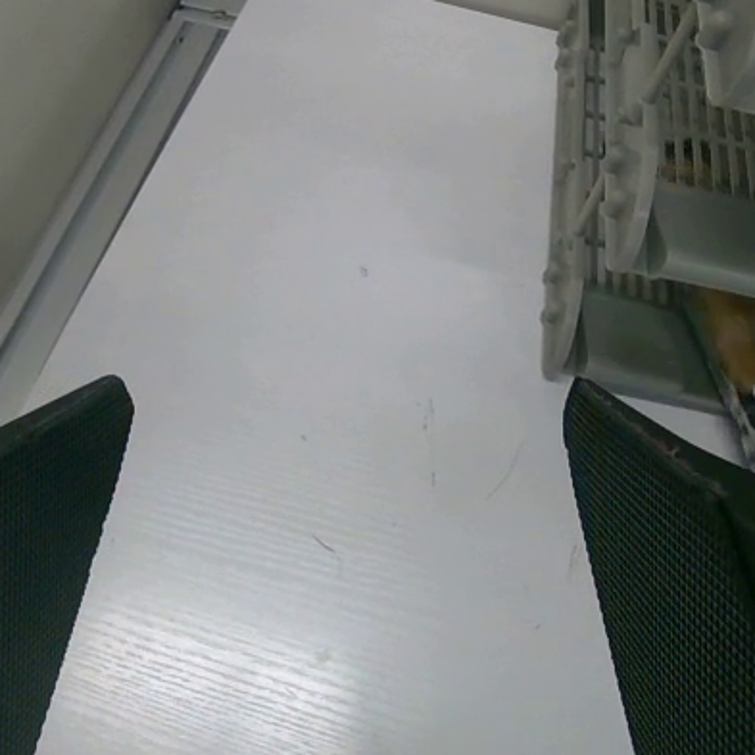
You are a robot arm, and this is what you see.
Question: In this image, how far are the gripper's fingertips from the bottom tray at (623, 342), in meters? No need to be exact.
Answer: 0.34 m.

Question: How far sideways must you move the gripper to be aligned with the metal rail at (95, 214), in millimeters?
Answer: Left by 178 mm.

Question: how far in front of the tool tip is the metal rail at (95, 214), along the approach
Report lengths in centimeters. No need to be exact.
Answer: 28 cm.

